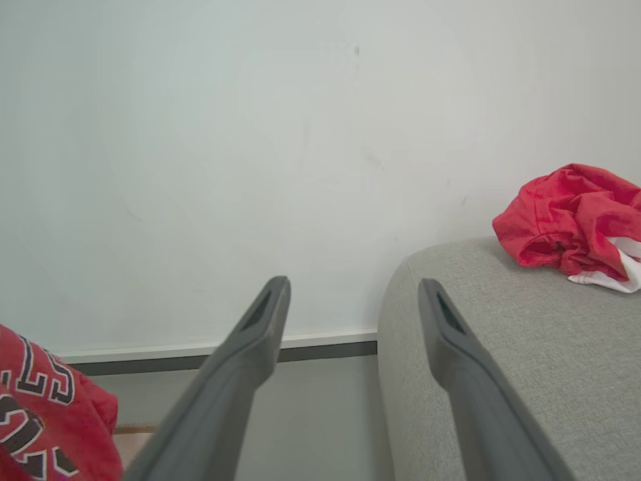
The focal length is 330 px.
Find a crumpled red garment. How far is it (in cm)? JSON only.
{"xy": [573, 220], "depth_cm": 32.9}
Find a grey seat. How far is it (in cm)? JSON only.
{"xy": [633, 361], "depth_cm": 24.2}
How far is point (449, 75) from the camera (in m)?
0.49
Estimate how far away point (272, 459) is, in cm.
54.8
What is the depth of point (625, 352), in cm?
25.0
